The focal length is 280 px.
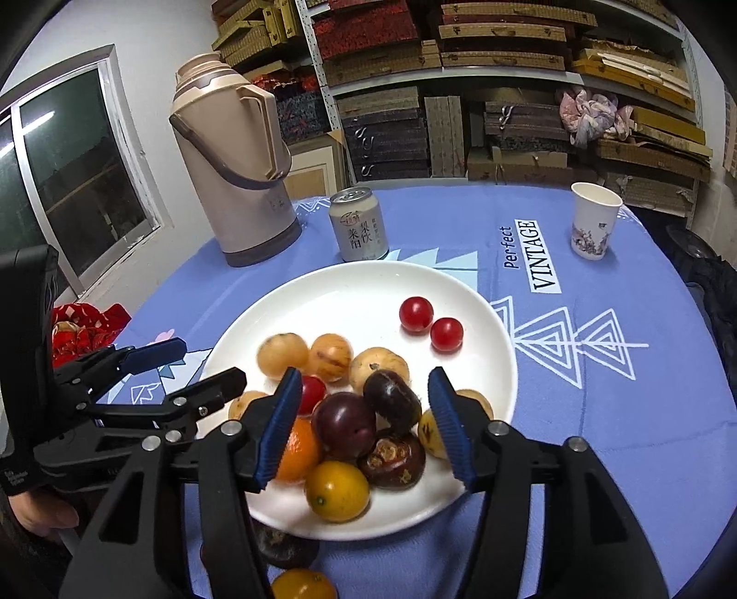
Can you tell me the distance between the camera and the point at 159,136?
932mm

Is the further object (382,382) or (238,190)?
(238,190)

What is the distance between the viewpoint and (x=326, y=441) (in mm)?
142

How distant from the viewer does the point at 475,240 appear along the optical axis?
35.4 centimetres

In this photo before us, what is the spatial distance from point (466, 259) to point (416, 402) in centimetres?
23.2

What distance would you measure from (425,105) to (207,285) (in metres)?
1.14

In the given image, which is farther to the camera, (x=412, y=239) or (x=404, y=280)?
(x=412, y=239)

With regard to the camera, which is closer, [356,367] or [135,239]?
[356,367]

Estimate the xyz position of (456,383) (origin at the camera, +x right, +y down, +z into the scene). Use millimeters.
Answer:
(70, 61, 200)

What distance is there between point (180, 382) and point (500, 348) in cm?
33.0

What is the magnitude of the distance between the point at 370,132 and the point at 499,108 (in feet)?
1.99

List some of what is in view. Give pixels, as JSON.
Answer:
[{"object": "bench", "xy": [645, 415]}, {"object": "orange-yellow fruit", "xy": [301, 585]}, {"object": "dark fruit", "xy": [285, 549]}]

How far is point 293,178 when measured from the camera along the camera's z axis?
51.68 inches

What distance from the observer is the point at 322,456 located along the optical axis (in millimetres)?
152

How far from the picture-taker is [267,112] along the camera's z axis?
0.33m

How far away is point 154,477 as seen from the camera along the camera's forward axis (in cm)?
4.7

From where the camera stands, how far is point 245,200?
389 millimetres

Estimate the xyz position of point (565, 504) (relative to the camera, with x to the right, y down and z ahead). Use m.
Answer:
(0.053, 0.052, 0.045)
